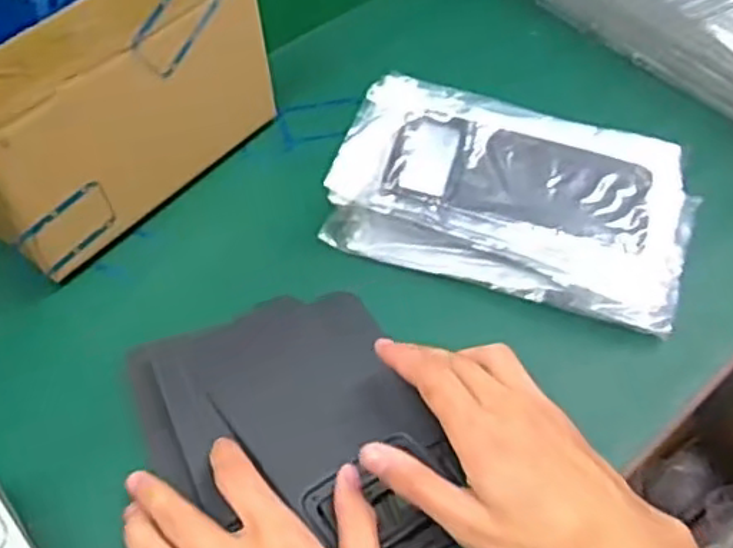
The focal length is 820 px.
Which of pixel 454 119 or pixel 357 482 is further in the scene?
pixel 454 119

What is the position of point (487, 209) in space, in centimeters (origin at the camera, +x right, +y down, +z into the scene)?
(7.1, -3.8, 48.2)

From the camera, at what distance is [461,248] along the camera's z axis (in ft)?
1.587

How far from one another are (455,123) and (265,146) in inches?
5.25

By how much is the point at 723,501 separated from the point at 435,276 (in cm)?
76.1

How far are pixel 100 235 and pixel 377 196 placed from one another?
167 mm

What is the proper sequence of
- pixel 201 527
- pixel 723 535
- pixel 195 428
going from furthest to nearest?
pixel 723 535 > pixel 195 428 > pixel 201 527

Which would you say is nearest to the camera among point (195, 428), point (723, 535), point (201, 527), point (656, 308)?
point (201, 527)

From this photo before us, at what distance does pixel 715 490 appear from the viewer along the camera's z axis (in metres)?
1.052

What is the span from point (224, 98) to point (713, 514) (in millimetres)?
845

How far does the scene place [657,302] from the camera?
0.474 meters

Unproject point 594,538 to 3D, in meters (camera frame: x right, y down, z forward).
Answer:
(0.096, 0.111, 0.343)

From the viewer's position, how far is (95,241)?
1.602 feet

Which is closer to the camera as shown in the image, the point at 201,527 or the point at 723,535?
the point at 201,527

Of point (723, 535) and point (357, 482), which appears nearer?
point (357, 482)

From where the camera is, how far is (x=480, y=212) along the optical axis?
48.2 cm

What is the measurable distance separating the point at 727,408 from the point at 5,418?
0.944 metres

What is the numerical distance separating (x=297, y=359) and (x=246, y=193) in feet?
0.434

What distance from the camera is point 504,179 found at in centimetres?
49.3

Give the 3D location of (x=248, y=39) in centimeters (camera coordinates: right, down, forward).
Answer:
(-7.4, -14.6, 51.2)

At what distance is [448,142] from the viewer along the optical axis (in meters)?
0.507

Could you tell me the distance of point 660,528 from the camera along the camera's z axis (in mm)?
356

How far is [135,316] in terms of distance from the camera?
0.483m
